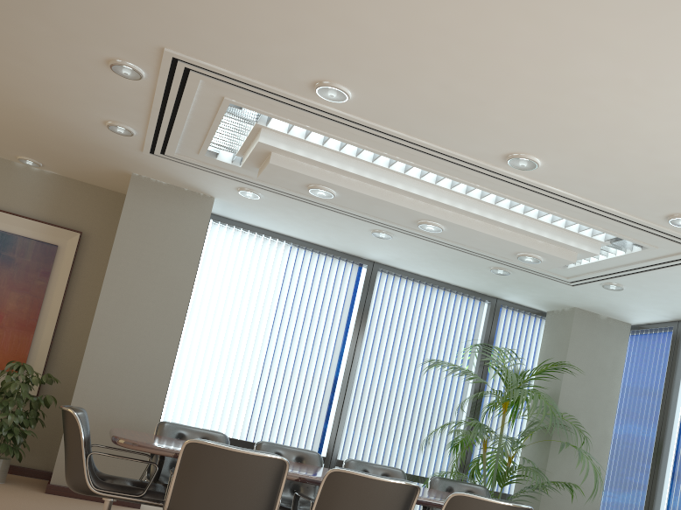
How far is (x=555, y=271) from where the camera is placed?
7.50 metres

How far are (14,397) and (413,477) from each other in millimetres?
4260

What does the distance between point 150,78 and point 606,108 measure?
2.87m

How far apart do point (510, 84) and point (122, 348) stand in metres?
4.57

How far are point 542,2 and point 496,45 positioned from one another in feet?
1.43

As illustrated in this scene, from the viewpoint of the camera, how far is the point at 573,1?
3.37 m

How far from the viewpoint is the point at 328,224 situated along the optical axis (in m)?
7.71

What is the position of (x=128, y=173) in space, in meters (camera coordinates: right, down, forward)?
(-2.01, -0.76, 7.58)

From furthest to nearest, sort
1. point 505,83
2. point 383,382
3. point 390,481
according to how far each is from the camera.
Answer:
point 383,382, point 390,481, point 505,83

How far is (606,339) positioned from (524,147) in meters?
4.68

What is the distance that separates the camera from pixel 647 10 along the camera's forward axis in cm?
331

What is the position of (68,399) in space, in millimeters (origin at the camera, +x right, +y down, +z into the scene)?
(-2760, 1472, 7879)

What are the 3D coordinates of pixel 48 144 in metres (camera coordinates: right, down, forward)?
(-2.62, -0.98, 7.25)

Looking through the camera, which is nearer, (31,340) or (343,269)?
(31,340)

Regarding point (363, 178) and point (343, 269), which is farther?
point (343, 269)

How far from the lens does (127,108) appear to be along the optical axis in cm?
588

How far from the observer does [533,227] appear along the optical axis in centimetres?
618

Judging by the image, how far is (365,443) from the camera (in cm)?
859

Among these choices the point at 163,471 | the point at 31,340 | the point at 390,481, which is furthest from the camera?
the point at 31,340

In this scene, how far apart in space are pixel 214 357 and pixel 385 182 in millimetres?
3317

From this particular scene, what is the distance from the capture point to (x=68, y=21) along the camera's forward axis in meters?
4.72

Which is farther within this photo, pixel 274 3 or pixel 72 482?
pixel 72 482

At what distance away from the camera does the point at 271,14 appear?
408cm
